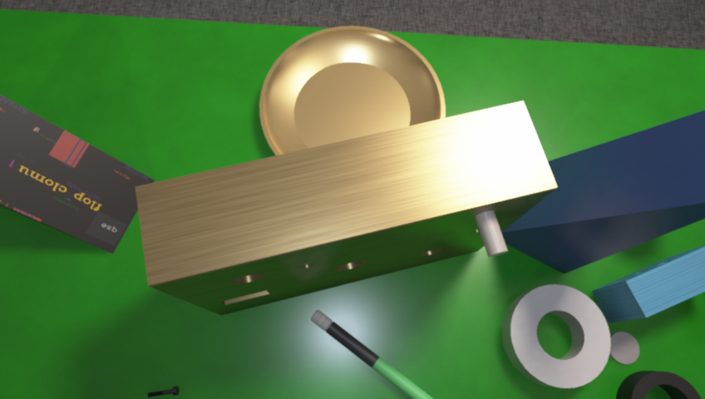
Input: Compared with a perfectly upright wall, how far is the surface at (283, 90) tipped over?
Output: 63 degrees
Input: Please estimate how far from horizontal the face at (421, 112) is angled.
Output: 25 degrees
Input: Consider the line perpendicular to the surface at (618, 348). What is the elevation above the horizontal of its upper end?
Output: 90 degrees
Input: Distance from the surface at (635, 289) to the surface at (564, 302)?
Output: 4.4 cm
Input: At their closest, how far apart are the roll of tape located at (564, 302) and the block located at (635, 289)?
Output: 1.1 cm
